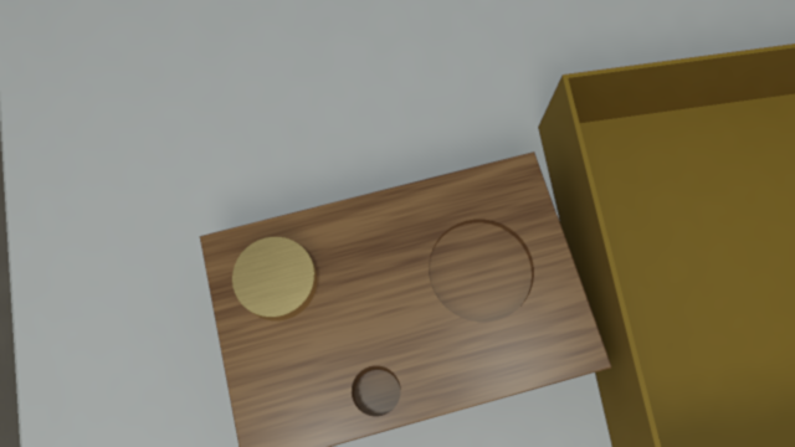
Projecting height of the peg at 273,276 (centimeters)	1.1 cm
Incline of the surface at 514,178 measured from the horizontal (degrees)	0°
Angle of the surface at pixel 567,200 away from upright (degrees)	0°
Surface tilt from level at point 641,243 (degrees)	0°
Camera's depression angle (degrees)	73°
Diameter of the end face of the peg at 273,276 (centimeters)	3.2 cm
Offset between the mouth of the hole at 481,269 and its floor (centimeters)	0.5 cm
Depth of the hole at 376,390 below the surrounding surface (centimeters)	2.2 cm
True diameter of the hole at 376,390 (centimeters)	1.9 cm
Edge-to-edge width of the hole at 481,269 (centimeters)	4.3 cm
